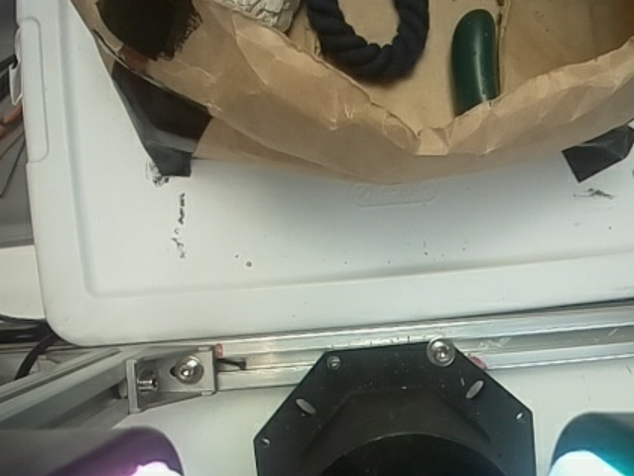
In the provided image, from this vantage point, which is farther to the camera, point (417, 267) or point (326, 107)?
point (417, 267)

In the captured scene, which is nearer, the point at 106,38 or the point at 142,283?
the point at 106,38

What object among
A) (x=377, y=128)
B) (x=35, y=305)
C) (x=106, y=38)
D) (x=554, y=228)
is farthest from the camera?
(x=35, y=305)

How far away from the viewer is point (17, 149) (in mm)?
453

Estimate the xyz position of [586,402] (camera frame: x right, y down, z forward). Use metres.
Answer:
(0.157, 0.095, 0.270)

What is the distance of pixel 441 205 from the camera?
0.289m

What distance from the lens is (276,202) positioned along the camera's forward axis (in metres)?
0.298

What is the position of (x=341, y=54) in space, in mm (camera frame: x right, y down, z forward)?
(13, -98, 273)

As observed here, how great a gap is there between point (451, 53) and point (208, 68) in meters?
0.158

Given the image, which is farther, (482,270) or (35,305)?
(35,305)

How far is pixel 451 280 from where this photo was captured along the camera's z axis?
0.284m

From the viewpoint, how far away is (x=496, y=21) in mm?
285

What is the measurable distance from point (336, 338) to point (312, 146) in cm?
14.1

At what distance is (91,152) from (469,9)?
239 millimetres

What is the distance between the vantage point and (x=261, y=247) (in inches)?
11.66

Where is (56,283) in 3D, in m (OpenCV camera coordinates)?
(-0.159, 0.027, 0.305)

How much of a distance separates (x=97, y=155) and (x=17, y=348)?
140 mm

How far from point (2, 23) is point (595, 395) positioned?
557mm

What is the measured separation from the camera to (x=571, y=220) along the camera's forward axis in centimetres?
28.2

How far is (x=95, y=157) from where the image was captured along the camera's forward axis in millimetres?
310

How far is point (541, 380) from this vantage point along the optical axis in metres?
0.274

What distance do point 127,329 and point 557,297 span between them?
25.5 cm

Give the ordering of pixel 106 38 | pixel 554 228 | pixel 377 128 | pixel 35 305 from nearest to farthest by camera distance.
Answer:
pixel 377 128 < pixel 106 38 < pixel 554 228 < pixel 35 305
